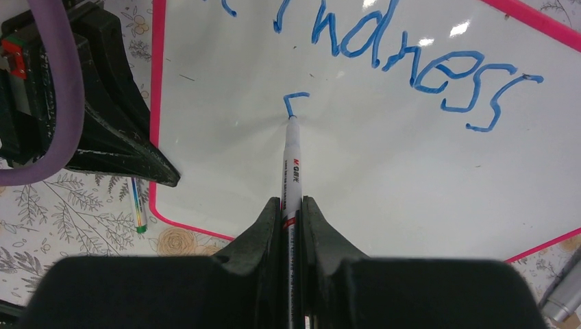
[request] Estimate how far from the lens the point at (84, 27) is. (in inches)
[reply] approximately 6.6 in
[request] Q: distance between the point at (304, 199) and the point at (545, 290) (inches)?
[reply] approximately 20.6 in
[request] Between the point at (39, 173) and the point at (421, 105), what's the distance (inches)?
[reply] approximately 7.3 in
